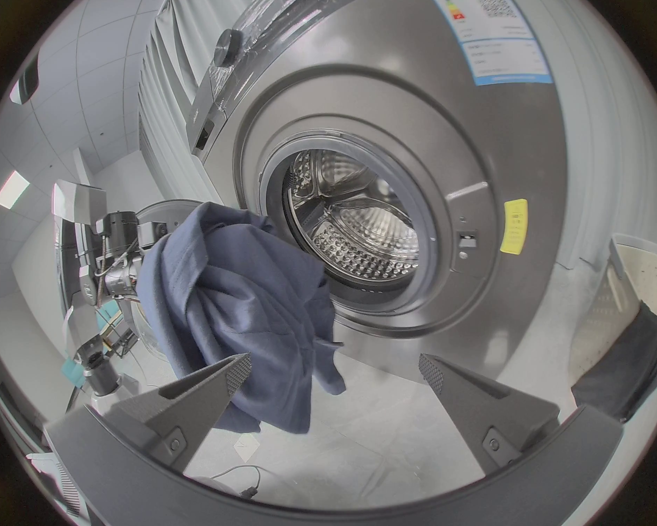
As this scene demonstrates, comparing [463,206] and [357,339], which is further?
[357,339]

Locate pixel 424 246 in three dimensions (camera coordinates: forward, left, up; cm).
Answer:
(19.1, -10.9, 1.8)

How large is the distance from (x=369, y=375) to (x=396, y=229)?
0.461 meters

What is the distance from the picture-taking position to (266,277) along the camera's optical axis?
0.619 ft

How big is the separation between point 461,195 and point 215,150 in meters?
0.417

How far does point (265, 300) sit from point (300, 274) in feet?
0.238

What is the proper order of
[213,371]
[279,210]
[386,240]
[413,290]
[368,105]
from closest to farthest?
[213,371] → [368,105] → [413,290] → [279,210] → [386,240]

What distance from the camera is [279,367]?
0.143 metres

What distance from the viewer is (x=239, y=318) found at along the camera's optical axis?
138 mm

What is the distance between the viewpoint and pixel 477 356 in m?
0.231

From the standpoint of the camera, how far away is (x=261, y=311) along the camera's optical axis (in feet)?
0.493

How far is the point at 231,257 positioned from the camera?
171mm

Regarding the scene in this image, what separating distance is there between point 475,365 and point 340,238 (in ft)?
1.721

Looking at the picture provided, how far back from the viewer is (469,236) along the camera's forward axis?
0.156 m

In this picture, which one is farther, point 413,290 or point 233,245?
point 413,290

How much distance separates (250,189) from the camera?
1.078 ft

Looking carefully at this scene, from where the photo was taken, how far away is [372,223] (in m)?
0.565

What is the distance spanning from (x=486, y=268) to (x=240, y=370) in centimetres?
23.7

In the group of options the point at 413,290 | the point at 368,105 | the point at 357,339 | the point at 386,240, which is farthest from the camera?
the point at 386,240

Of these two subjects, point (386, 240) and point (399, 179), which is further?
point (386, 240)

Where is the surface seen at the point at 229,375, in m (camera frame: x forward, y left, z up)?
(0.076, 0.050, -0.057)

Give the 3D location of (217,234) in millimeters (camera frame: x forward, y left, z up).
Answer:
(171, 117, 30)

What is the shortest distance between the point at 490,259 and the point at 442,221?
0.218ft
